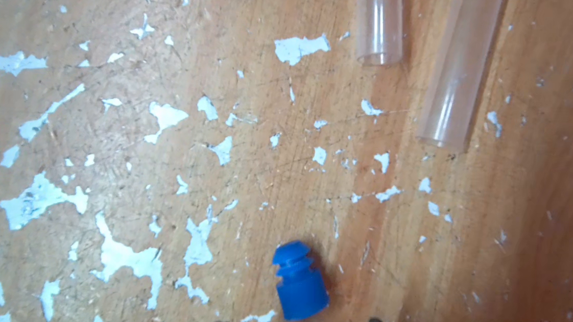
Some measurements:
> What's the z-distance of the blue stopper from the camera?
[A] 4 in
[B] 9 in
A
